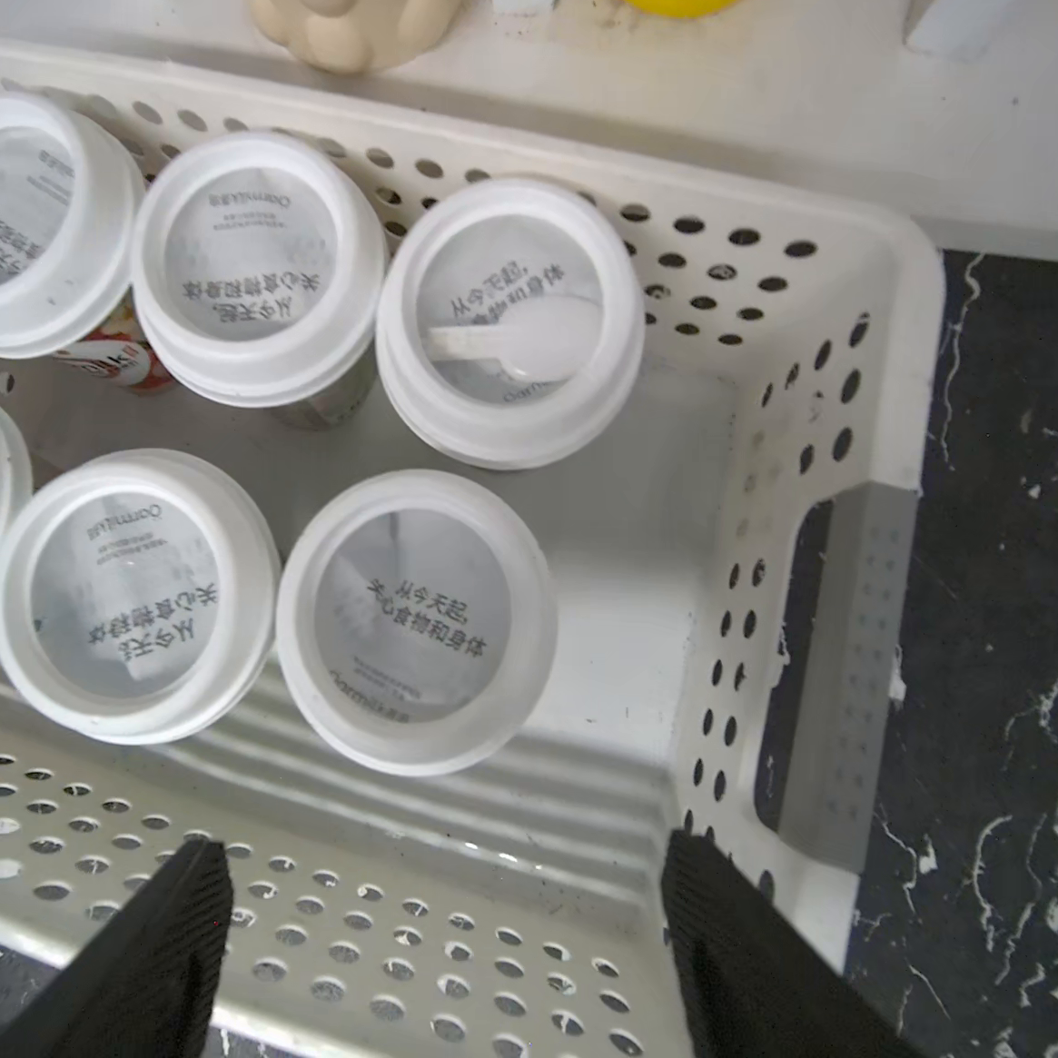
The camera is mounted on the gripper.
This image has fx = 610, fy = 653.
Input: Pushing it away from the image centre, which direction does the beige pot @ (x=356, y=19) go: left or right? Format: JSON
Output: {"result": "left"}
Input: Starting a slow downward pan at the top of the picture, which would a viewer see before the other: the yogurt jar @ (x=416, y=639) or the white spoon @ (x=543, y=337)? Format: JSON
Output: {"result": "the white spoon"}
